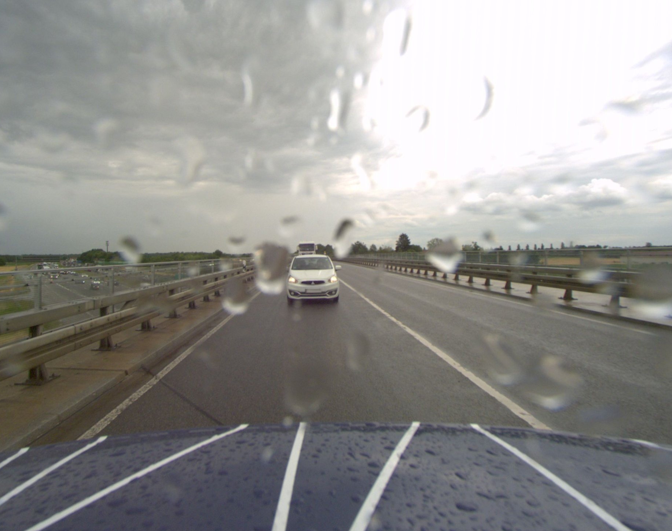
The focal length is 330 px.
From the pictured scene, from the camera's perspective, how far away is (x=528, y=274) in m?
11.1

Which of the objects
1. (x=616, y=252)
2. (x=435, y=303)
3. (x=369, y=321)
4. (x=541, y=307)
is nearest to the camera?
(x=369, y=321)

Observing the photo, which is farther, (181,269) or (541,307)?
(181,269)

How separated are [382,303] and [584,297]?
195 inches

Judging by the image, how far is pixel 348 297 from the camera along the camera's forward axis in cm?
1202

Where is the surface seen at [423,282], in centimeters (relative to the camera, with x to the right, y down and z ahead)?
(418, 83, 1690)

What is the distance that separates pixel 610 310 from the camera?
27.6ft

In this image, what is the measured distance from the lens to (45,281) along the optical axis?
4888 mm

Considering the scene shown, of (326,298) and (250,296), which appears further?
(250,296)

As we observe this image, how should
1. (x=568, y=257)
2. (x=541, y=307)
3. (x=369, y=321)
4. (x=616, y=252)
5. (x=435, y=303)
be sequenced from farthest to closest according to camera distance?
(x=568, y=257) → (x=616, y=252) → (x=435, y=303) → (x=541, y=307) → (x=369, y=321)

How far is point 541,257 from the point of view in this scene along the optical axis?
608 inches

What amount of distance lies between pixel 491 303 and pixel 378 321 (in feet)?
14.0

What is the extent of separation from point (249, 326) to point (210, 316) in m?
1.65

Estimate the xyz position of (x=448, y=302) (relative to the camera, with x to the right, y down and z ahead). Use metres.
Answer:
(3.33, 1.12, 10.53)

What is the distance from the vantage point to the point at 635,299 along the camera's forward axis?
7.49m

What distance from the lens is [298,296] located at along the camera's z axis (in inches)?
412

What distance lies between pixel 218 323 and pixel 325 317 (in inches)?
105

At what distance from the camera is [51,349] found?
11.3ft

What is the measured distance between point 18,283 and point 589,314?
11.0 meters

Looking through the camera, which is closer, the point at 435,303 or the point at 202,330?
the point at 202,330

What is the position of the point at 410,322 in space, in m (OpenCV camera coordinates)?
(1.68, 1.30, 7.92)

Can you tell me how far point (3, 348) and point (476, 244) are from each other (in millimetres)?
86294

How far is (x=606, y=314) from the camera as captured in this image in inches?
323
